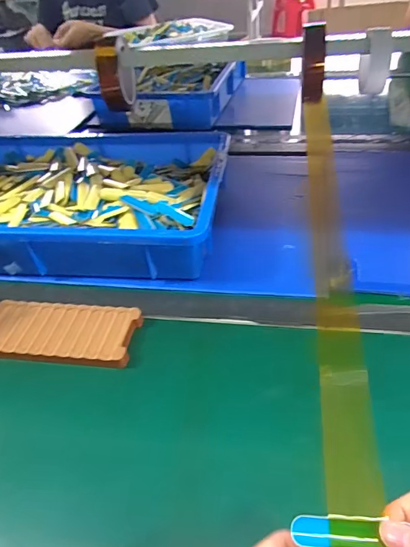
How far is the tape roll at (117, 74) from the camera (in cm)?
62.3
